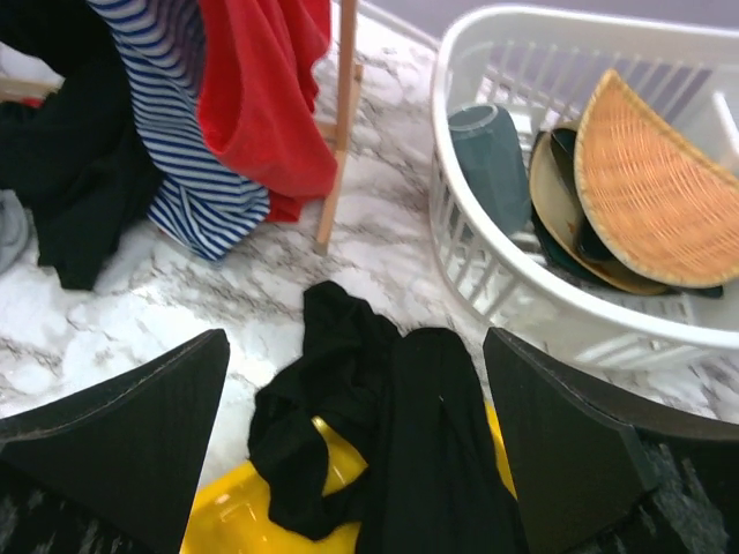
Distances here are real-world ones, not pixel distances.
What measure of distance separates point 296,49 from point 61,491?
0.383m

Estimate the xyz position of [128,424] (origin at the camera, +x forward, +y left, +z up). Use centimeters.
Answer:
(8.9, 4.8, -2.9)

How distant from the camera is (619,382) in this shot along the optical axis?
440mm

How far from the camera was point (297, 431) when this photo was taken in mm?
338

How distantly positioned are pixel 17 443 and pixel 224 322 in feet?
1.268

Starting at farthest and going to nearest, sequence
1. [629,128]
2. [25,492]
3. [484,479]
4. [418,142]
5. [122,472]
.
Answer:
1. [418,142]
2. [629,128]
3. [484,479]
4. [122,472]
5. [25,492]

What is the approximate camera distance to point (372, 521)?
1.044 ft

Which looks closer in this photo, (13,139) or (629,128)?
(13,139)

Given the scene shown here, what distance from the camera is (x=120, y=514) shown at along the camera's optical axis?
0.086 metres

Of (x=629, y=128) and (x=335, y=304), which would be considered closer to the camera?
(x=335, y=304)

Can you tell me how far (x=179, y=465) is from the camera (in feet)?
0.366

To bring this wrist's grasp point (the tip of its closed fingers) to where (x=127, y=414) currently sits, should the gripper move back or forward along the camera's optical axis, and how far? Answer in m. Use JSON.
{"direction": "back", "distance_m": 0.060}

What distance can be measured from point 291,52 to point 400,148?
8.47 inches

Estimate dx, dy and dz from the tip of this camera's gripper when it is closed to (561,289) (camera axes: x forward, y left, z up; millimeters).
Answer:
(149, -131, 13)

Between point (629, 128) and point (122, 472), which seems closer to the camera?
point (122, 472)

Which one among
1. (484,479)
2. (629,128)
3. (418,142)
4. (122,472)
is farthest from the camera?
(418,142)

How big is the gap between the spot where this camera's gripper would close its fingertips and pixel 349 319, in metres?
0.271

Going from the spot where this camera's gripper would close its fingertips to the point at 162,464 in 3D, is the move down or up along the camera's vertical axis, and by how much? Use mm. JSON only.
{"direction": "down", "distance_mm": 23}

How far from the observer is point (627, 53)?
454mm

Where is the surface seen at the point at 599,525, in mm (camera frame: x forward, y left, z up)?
(75, -38, -41)

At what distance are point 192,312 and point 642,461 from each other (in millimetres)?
433

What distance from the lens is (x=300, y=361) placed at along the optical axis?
36.5 centimetres

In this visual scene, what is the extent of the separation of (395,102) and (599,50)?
0.241 m

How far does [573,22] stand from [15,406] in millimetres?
617

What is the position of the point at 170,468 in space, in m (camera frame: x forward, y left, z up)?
(0.107, 0.048, -0.045)

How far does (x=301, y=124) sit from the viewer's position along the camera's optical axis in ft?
1.126

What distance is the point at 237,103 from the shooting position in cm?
29.6
